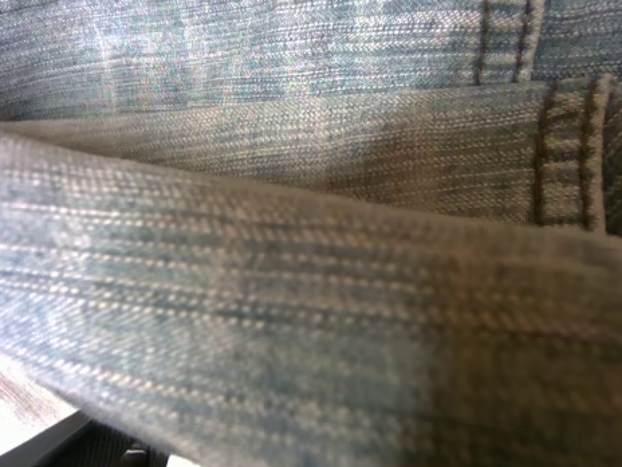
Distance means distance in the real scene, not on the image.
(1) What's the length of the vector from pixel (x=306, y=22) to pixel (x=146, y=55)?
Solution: 48 mm
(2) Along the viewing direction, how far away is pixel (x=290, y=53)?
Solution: 106 mm
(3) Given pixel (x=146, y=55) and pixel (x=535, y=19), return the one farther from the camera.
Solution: pixel (x=146, y=55)
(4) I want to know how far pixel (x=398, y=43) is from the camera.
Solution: 96 mm
